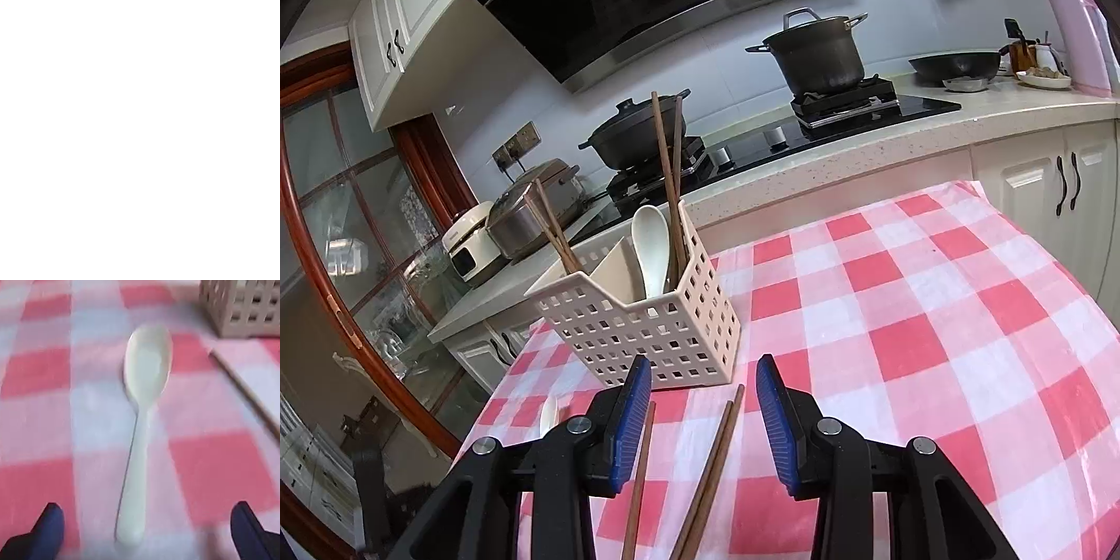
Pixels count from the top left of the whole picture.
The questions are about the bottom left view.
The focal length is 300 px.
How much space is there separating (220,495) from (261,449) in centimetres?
4.4

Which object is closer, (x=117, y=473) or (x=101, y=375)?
(x=117, y=473)

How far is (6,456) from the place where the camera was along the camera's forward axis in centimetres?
17.1

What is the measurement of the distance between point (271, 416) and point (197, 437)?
5.7 cm

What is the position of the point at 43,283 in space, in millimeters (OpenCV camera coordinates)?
(-128, -181, 349)

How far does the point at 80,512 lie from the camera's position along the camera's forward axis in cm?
14.7

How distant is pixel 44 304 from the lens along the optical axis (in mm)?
305

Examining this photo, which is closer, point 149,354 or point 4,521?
point 4,521

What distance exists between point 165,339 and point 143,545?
6.18 inches

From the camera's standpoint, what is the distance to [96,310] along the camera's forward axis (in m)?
0.289

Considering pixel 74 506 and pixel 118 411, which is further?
pixel 118 411

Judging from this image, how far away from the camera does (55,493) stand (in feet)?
0.508

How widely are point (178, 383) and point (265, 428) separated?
0.069 meters

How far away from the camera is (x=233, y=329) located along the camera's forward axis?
24.4 cm

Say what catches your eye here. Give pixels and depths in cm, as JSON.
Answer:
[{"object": "white spoon", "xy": [146, 366], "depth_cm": 22.0}]

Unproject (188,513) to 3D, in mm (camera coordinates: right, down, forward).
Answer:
(25, 48, 147)

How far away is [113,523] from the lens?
0.143 meters

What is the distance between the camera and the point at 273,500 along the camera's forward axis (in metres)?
0.150
